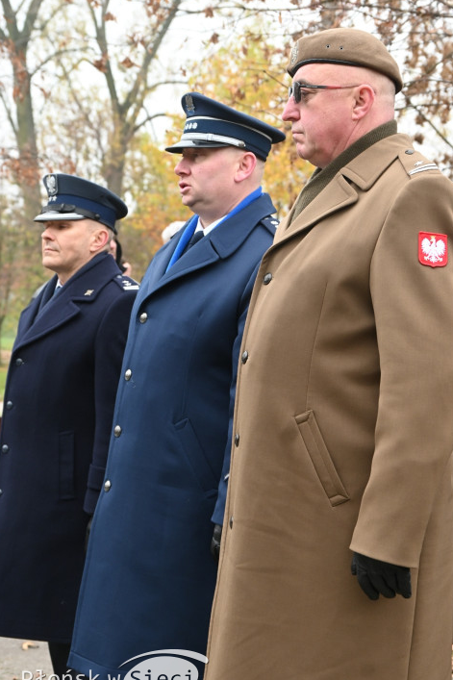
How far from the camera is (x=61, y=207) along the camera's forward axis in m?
4.12

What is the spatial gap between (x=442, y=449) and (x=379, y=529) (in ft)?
0.76

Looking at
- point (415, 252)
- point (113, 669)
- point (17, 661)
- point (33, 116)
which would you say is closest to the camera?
point (415, 252)

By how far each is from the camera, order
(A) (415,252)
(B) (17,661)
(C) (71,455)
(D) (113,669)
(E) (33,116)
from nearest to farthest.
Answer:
1. (A) (415,252)
2. (D) (113,669)
3. (C) (71,455)
4. (B) (17,661)
5. (E) (33,116)

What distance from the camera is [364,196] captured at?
2480 mm

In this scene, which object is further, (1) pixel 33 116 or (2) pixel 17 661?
(1) pixel 33 116

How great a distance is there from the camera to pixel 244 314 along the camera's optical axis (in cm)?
307

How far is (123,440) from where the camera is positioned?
320cm

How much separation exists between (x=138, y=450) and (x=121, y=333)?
83 cm

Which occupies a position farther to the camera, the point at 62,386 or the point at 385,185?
the point at 62,386

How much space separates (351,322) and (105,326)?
166 cm

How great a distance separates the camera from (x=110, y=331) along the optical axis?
385 cm

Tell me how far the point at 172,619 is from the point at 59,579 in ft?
2.90

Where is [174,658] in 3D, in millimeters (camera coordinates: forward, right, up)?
(3086, -163, -1001)

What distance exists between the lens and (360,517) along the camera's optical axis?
2.25 meters

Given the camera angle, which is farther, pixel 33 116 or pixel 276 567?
pixel 33 116

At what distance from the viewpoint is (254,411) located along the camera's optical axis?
249 cm

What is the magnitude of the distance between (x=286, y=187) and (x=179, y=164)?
9559 mm

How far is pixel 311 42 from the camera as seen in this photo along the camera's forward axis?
2692 mm

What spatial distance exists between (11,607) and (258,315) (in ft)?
6.08

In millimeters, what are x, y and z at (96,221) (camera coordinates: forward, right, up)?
(4190, -552, 503)

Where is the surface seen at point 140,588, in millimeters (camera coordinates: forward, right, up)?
(3088, -269, -780)

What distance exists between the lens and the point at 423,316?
7.46 feet
